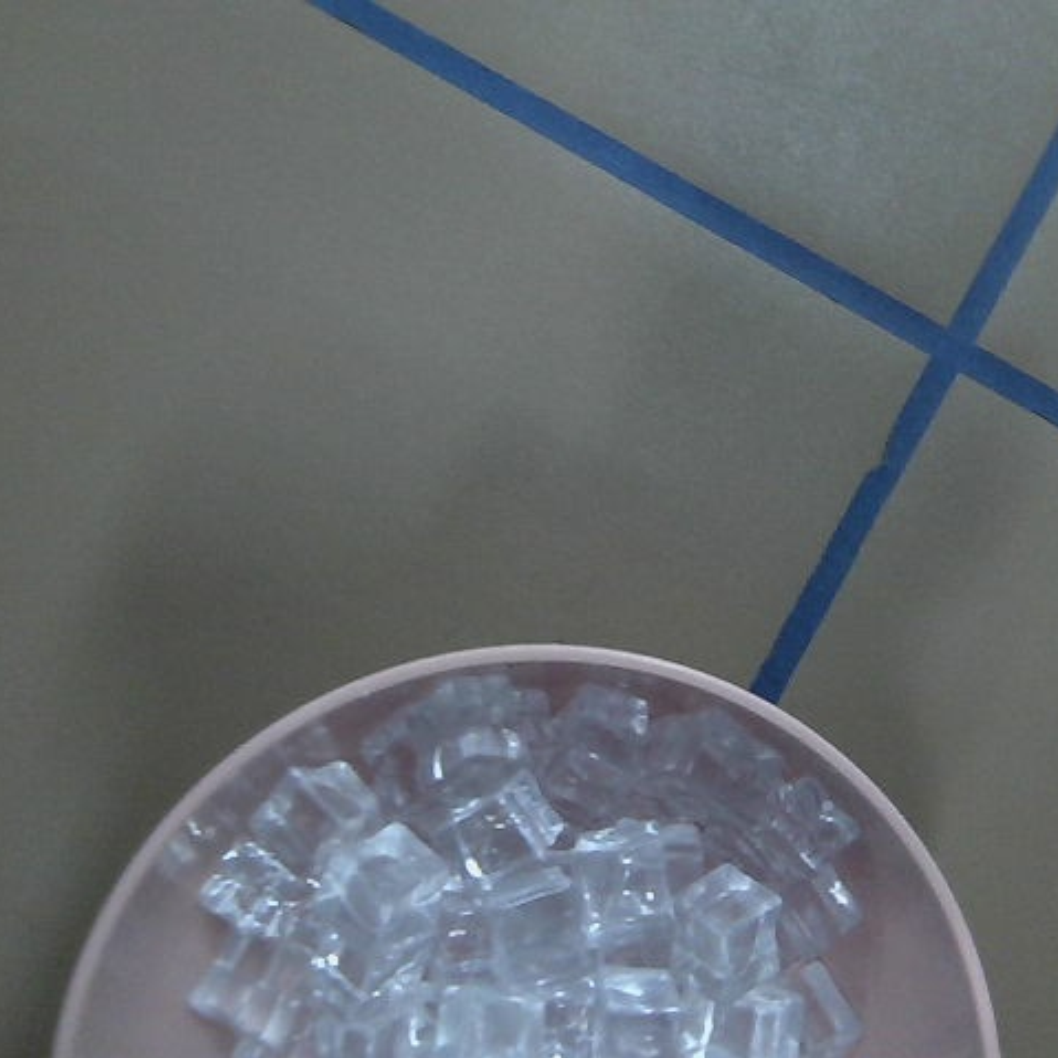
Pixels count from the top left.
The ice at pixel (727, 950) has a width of 24 mm.
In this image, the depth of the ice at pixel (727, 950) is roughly 252 mm.
